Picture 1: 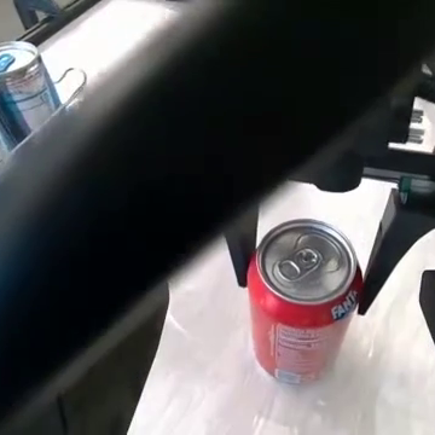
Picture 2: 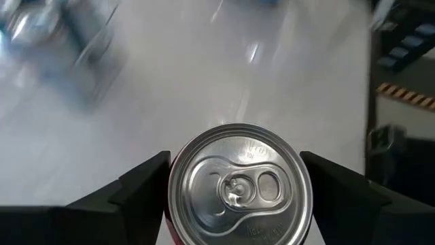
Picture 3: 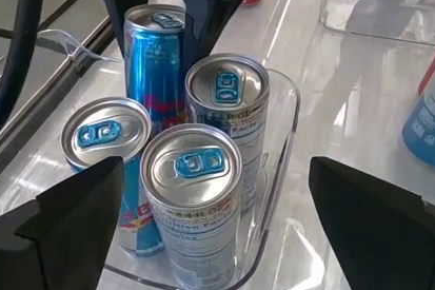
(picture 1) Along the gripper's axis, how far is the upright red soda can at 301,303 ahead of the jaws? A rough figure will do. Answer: Approximately 3 inches.
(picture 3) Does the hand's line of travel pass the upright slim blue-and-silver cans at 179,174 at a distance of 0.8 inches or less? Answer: Nope.
